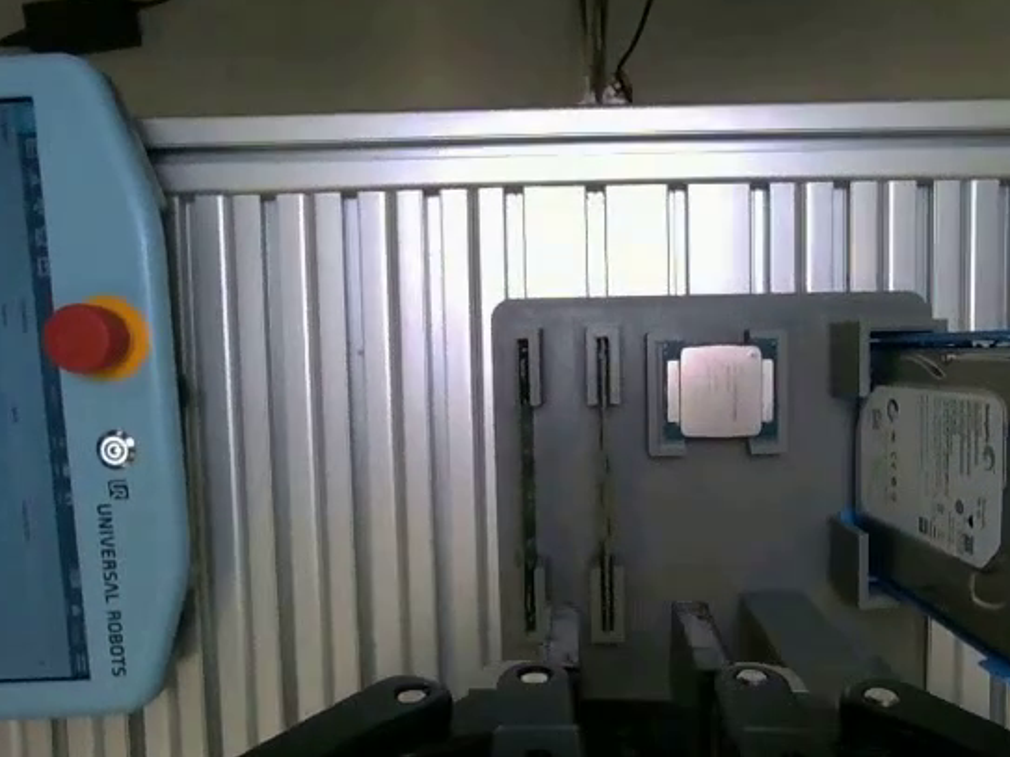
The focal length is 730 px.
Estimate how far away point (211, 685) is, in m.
0.37
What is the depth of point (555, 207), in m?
0.36
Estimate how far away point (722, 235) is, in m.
0.35
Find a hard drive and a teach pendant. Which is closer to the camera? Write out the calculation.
Hard drive: pixel (955, 486), depth ≈ 25.7 cm
Teach pendant: pixel (53, 413), depth ≈ 32.7 cm
Comparison: 25.7 < 32.7
Answer: hard drive
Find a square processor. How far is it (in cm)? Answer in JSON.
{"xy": [722, 395], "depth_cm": 33.8}
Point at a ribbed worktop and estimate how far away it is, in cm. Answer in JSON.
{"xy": [352, 413], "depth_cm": 36.7}
